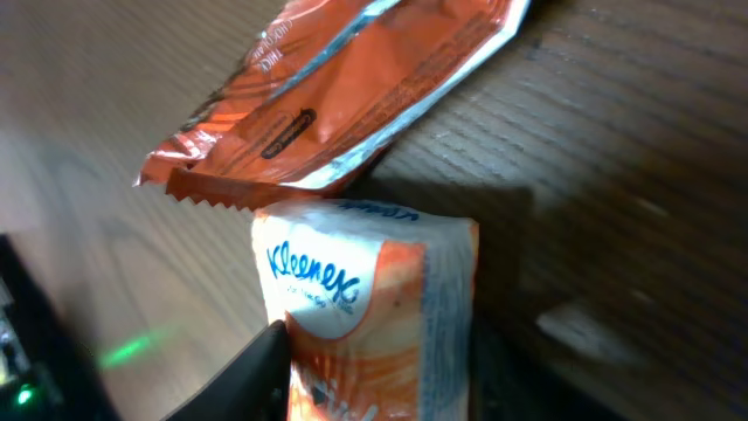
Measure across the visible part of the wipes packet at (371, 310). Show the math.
True size ≈ 4.9 cm
Edge pixels: (268, 310), (470, 310)
Size in the image = 470 - 268 = 202 px
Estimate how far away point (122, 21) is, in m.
0.17
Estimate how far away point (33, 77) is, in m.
0.26
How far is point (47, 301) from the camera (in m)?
0.35
